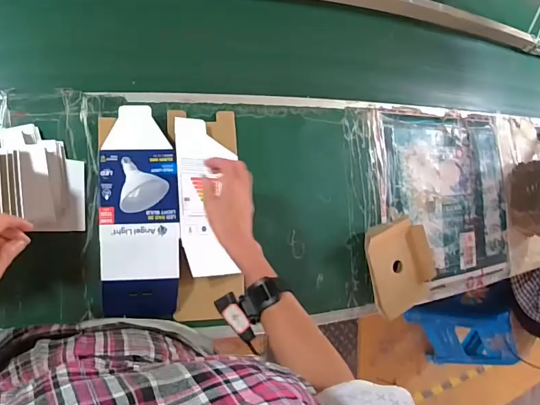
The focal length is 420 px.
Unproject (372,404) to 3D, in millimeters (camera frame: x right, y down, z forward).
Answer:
(109, 186, 359)

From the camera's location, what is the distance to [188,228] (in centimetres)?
63.9

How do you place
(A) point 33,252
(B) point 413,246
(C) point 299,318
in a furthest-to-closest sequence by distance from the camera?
(B) point 413,246 → (A) point 33,252 → (C) point 299,318

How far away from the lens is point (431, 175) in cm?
89.8

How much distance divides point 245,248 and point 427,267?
484mm

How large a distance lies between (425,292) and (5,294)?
776 millimetres

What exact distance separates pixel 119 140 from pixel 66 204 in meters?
0.13

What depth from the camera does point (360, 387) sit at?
39.3cm

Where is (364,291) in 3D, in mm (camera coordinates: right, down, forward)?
(191, 169, 799)

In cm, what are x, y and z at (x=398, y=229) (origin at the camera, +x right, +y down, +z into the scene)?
(25.7, 5.5, 80.6)

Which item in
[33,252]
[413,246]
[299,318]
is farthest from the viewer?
[413,246]

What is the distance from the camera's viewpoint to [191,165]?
2.150 ft

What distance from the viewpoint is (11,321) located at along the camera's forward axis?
56.0cm

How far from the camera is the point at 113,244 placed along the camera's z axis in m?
0.60

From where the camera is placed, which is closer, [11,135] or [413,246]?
[11,135]

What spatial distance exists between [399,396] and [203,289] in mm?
385

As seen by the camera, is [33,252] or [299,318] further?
[33,252]

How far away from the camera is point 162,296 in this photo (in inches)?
24.92

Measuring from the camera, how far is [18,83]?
0.59 meters

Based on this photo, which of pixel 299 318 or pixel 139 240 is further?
pixel 139 240

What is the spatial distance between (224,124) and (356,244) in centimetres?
33.5

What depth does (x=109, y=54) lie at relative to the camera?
647mm

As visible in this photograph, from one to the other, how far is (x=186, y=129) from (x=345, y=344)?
1.23 m
